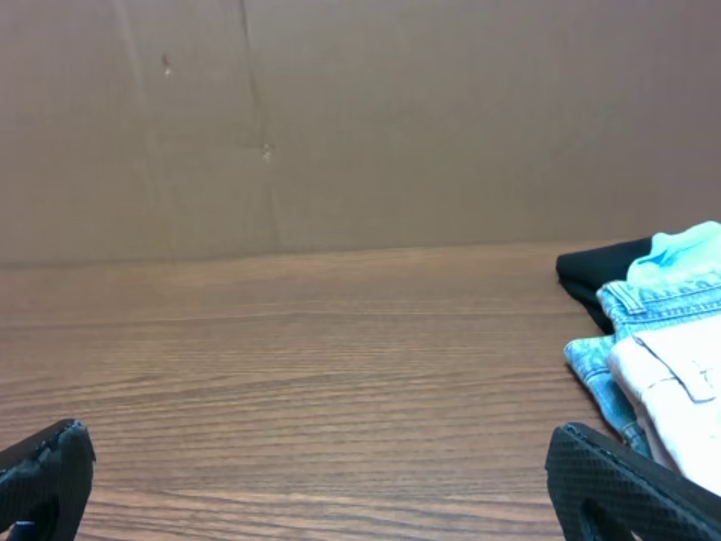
How far does the brown cardboard wall @ (x=292, y=122) lie from the point of view of this shot? Use cm. A rough figure will do. Answer: 57 cm
depth of the spot at (x=636, y=432)
Use cm. A rough figure will do. Answer: 32 cm
Distance of the spot at (x=356, y=414) from the lens? Use cm. A rough figure will do. Answer: 36 cm
Looking at this photo, what's the depth of the spot at (x=673, y=343)? Use cm. A rough figure will do. Answer: 34 cm
Which has the larger distance to the camera, the spot at (x=508, y=394) or the spot at (x=212, y=505)? Answer: the spot at (x=508, y=394)
depth of the spot at (x=515, y=418)
Use cm. A rough figure will do. Answer: 35 cm
Find the depth of the spot at (x=257, y=356). Use cm. A rough figure will do. Answer: 44 cm
How far would I have to move to get from the spot at (x=508, y=394) to the brown cardboard wall @ (x=292, y=122) in a straight line? Use cm. A rough figure will do. Answer: 38 cm
